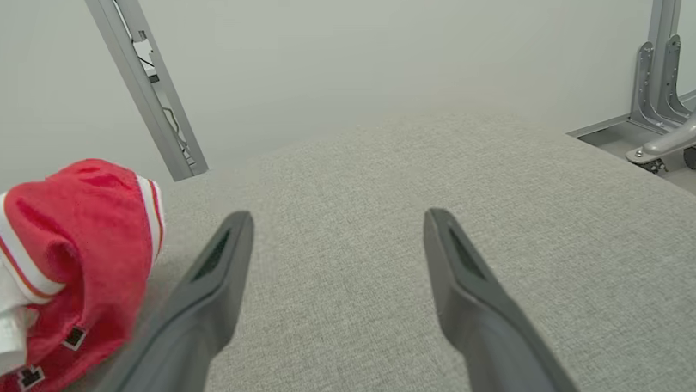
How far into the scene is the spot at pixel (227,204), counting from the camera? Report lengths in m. Approximately 0.397 m
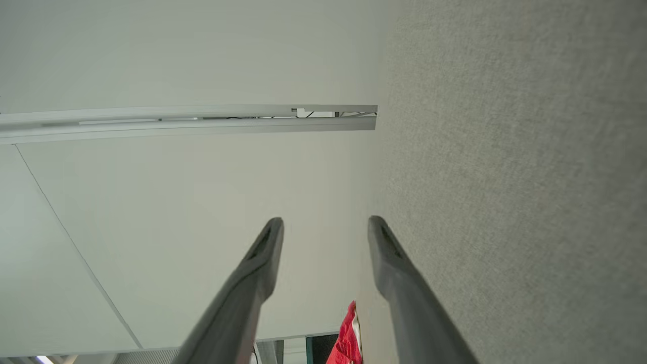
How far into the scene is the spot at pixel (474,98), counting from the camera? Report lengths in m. Approximately 0.162 m
